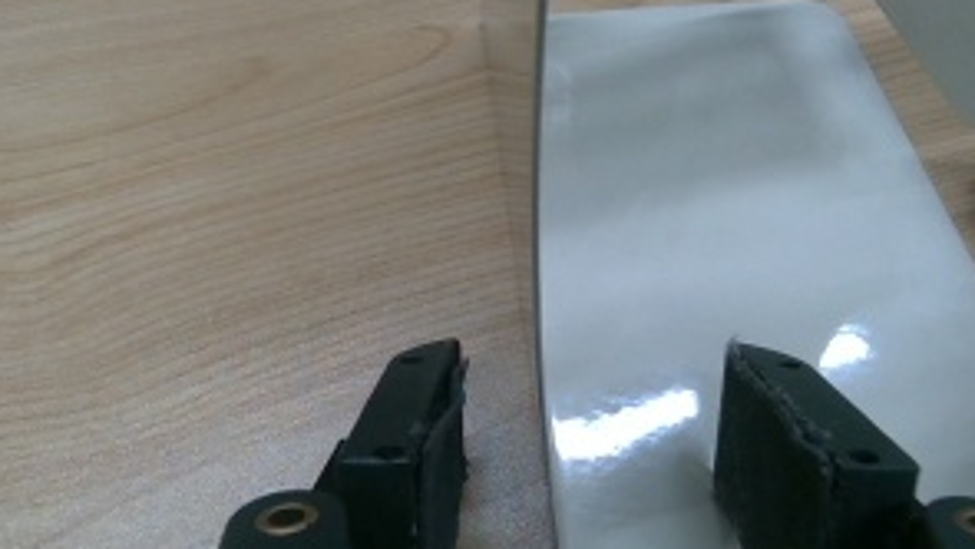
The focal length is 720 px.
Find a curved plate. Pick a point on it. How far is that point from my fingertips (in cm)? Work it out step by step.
Where the fingertips would meet: at (584, 409), depth ≈ 11.4 cm
Curved plate: at (741, 219), depth ≈ 14.0 cm
Ahead = object depth - fingertip depth = 14.0 - 11.4 = 2.6 cm
Right of the fingertips ≈ 3.3 cm
Down from the fingertips ≈ -3.5 cm
Distance = √(ahead² + right² + down²) = √(2.6² + 3.3² + (-3.5)²) = 5.5 cm
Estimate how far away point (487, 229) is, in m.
0.137
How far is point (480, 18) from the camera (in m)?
0.167
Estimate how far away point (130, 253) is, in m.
0.131
